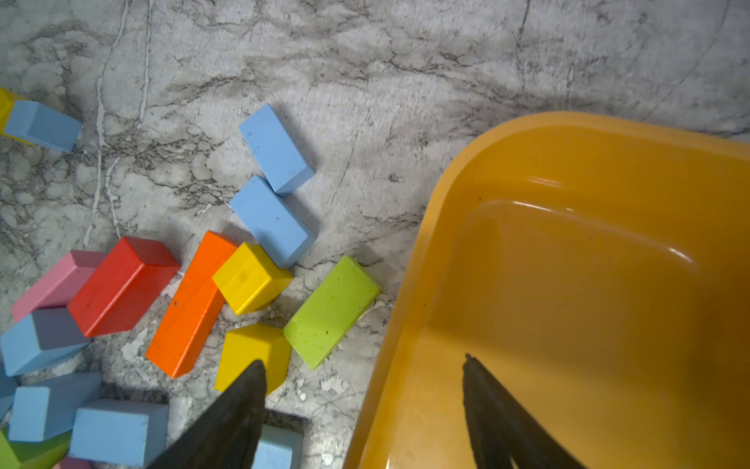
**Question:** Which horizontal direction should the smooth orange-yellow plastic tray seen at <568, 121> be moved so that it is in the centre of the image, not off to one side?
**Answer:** left

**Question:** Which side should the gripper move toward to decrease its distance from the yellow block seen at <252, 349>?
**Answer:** left

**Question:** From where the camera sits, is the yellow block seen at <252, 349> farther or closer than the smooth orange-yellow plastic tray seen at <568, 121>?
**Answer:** farther

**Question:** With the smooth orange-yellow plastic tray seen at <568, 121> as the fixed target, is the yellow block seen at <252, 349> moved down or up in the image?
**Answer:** up

